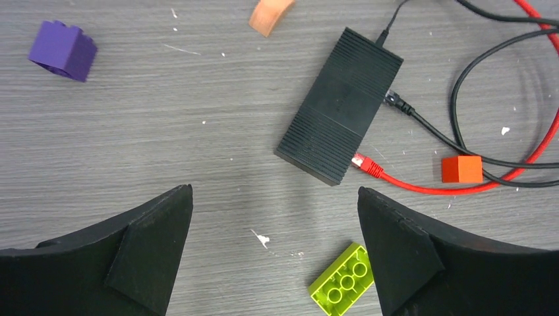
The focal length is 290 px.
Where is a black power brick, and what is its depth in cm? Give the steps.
Pixel: (323, 137)
Opposite edges: (305, 170), (376, 44)
Size in the image = √((376 − 305)² + (170 − 44)²) = 145 px
True size ≈ 14.1 cm
Depth = focal length × true size ÷ size in the image = 290 × 14.1 ÷ 145 = 28.2 cm
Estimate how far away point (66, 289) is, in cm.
6.2
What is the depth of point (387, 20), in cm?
30.5
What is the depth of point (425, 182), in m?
0.287
